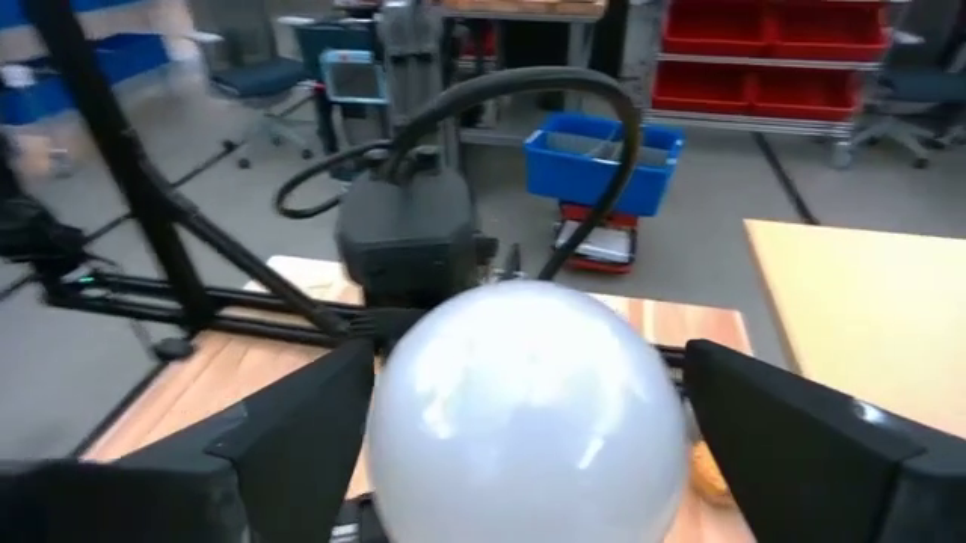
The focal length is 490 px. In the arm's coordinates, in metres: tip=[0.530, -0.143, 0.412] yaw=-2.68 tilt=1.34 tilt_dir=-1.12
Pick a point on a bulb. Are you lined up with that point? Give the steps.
Bulb: pixel (519, 408)
Where the gripper would land, going straight down: (533, 357)
Gap right in the image ≈ -0.005 m
Gap up in the image ≈ -0.021 m
Image right, in the arm's axes = (cos(yaw), sin(yaw)) = (cos(-2.68), sin(-2.68)) = (-0.895, -0.445)
Image up, in the arm's axes = (-sin(yaw), cos(yaw)) = (0.445, -0.895)
Move = gap right × image right + gap up × image up = -0.005 × (-0.895, -0.445) + (-0.021) × (0.445, -0.895) = (-0.005, 0.021) m
Goal = tip + move = (0.530, -0.143) + (-0.005, 0.021) = (0.525, -0.122) m
Distance to move = √((-0.005)² + 0.021²) = 0.022 m
Lined up (within 0.02 m)? 0.022 ≥ 0.02, so no
